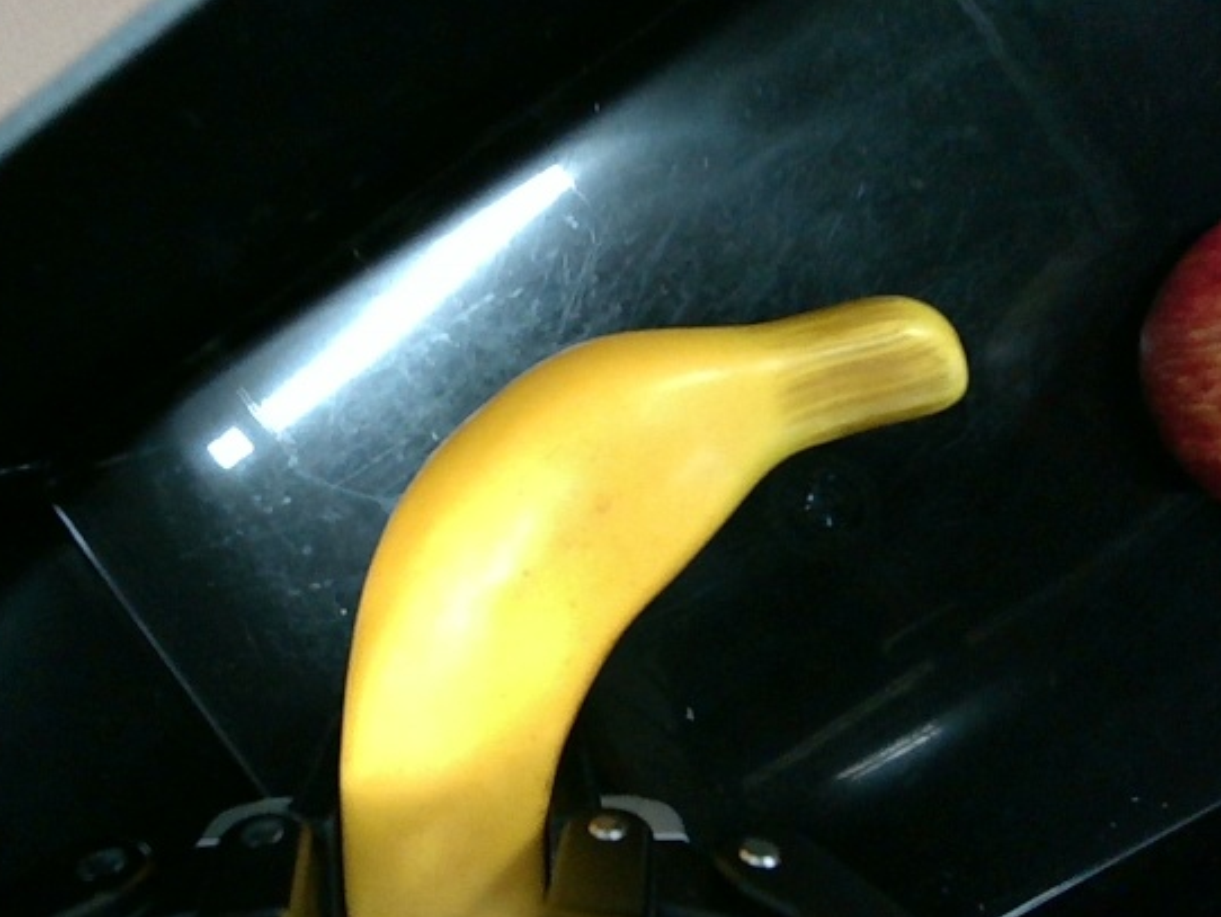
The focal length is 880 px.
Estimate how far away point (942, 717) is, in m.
0.200
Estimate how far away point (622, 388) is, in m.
0.124
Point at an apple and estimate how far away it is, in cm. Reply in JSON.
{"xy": [1186, 332], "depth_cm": 16.3}
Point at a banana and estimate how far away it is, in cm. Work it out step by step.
Position in the image: (568, 501)
Edges: (347, 875), (776, 323)
Size in the image = √((776 - 347)² + (875 - 323)²) = 699 px
Physical size ≈ 10.1 cm
Depth = focal length × physical size / size in the image = 880 × 10.1 / 699 = 12.7 cm
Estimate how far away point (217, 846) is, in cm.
11.6
